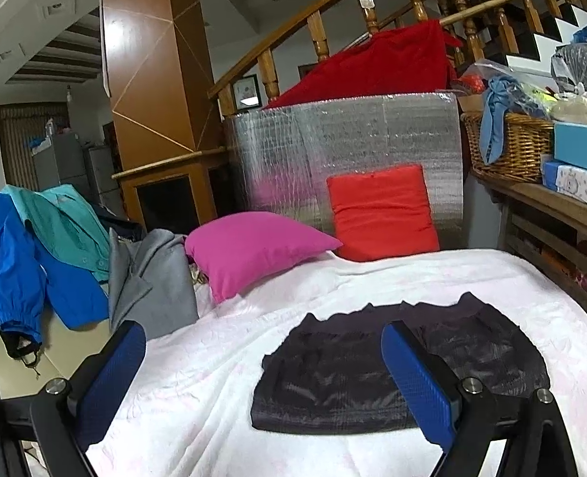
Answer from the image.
the spot at (467, 181) z-depth - 115.3 cm.
range to the spot at (277, 413) - 39.4 cm.
depth of the spot at (428, 228) - 106.0 cm.
3D distance between the spot at (467, 181) and the spot at (277, 413) - 121.7 cm.
nearer to lens (the spot at (369, 233) / the spot at (49, 145)) - The spot at (369, 233).
the spot at (55, 346) camera distance - 50.1 cm.
